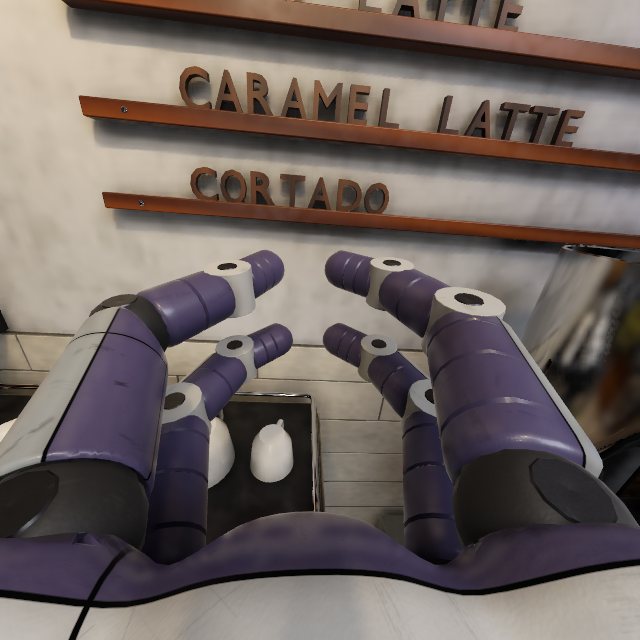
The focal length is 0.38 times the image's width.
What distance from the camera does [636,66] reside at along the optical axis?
0.32 m

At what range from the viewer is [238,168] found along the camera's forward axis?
0.37 m

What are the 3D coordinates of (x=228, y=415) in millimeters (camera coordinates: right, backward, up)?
(-157, -457, -164)

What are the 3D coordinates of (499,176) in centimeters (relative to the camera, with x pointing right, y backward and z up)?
(26.0, -38.4, 20.8)

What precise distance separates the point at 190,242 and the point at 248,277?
1.039 ft

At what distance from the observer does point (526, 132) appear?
363 millimetres

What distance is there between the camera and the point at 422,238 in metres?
0.42

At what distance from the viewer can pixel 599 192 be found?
400mm

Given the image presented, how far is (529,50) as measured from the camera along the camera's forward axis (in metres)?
0.31

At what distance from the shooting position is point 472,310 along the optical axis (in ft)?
0.35

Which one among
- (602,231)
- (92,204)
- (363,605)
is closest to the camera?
(363,605)

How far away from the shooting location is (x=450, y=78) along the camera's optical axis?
335 millimetres

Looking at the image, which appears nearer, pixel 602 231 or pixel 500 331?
pixel 500 331

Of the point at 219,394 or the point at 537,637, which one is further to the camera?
the point at 219,394

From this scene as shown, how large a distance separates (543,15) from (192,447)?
56.1 centimetres

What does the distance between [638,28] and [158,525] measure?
65.4cm

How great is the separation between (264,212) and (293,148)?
3.65 inches

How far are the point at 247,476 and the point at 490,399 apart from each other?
0.38m

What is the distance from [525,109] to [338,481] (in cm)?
76.2

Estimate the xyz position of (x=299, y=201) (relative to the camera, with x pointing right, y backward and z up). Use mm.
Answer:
(-30, -387, 173)

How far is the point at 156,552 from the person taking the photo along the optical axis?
8.5 cm

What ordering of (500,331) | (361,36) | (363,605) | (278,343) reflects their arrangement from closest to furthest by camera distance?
(363,605)
(500,331)
(278,343)
(361,36)

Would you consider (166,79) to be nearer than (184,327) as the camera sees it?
No
